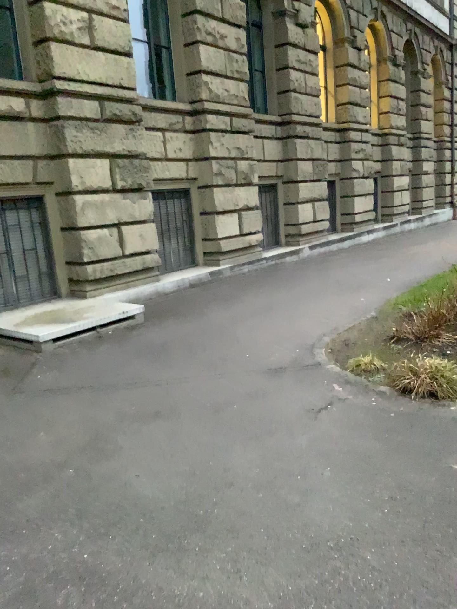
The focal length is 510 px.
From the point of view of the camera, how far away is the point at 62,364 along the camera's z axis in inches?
189

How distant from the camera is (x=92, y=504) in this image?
265cm

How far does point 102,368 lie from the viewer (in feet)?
15.3

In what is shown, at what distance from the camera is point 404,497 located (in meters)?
2.53

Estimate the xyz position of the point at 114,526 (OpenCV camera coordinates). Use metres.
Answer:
(-0.55, 1.11, 2.46)

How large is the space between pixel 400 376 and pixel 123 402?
2.18 m

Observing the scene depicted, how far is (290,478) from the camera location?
277cm

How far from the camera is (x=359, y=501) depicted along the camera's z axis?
252 centimetres

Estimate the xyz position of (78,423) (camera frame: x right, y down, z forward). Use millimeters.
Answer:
(-1073, 905, 3648)

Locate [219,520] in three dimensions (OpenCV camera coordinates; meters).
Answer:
(-0.04, 1.08, 2.45)

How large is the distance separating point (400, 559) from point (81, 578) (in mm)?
1339

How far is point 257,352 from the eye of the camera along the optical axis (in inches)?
192

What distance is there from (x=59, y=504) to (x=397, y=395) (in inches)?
97.2

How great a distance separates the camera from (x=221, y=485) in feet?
9.01

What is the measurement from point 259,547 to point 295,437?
1.04 metres

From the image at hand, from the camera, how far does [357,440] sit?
3.14m

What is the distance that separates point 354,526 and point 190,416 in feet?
5.14
